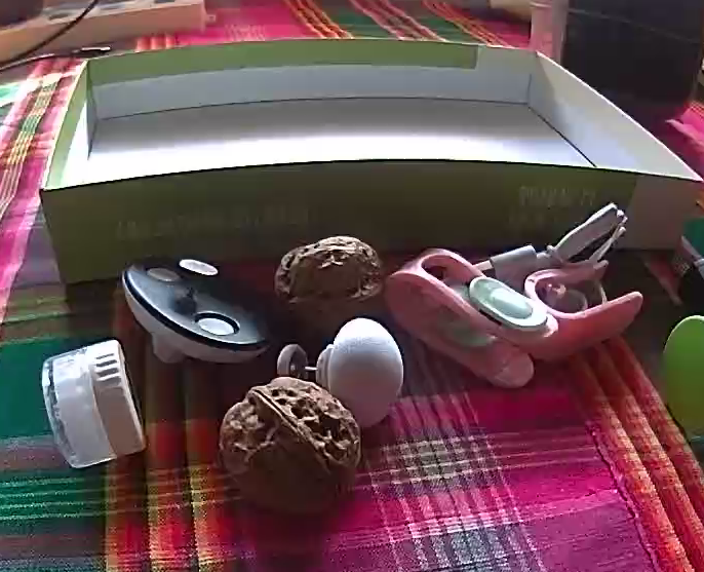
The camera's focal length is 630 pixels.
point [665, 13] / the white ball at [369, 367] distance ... 33.4cm
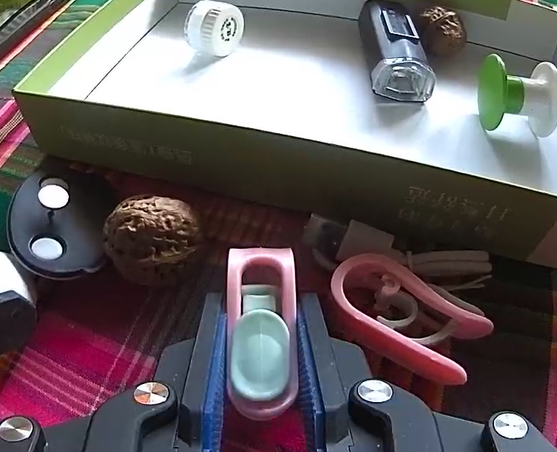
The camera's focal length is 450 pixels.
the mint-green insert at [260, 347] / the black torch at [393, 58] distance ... 13.5cm
